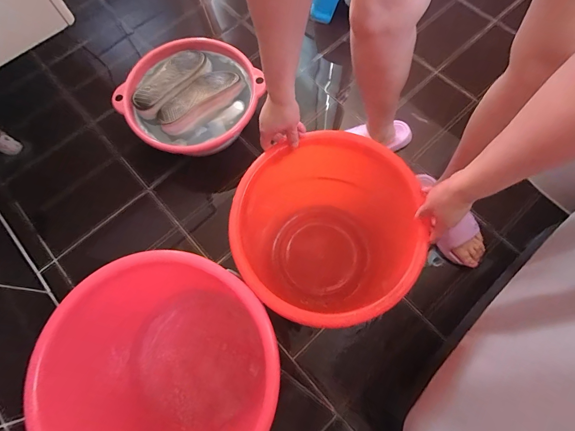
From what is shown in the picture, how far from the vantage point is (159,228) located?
1.32 meters

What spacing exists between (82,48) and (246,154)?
716 mm

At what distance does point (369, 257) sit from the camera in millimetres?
809

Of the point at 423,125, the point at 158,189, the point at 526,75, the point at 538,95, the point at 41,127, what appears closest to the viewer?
the point at 538,95

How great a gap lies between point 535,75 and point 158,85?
823mm

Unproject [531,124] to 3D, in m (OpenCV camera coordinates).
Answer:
(0.242, -0.090, 0.317)

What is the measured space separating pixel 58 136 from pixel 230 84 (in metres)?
0.62

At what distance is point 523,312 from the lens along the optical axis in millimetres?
482

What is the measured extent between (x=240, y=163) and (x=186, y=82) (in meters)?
0.32

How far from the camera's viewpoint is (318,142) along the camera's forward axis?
25.47 inches

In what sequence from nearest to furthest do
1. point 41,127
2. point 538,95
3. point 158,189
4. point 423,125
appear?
1. point 538,95
2. point 158,189
3. point 41,127
4. point 423,125

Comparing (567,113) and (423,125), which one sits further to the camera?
(423,125)

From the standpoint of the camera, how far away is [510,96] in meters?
0.51

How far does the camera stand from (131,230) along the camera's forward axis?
4.020ft

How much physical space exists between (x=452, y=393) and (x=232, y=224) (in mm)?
435

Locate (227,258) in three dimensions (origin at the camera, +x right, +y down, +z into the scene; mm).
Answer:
(-158, 114, 843)

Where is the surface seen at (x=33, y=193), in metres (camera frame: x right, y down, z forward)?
(-0.707, -0.060, 0.890)

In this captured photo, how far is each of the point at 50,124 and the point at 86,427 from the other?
0.91 meters

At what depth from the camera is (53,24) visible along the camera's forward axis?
25.44 inches

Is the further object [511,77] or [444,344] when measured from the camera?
[444,344]

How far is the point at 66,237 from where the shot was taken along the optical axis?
908mm

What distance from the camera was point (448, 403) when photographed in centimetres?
47.8

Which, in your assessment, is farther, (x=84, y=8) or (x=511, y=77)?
(x=84, y=8)
